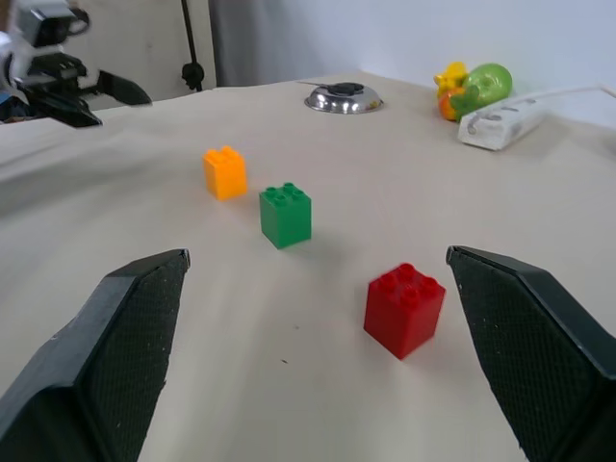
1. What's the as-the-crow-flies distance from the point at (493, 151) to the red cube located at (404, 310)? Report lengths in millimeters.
371 mm or so.
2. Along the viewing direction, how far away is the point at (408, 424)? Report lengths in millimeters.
Somewhere near 183 mm.
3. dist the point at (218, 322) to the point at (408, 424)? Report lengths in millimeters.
Straight line: 126 mm.
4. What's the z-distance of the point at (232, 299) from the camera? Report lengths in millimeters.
That's 261 mm.
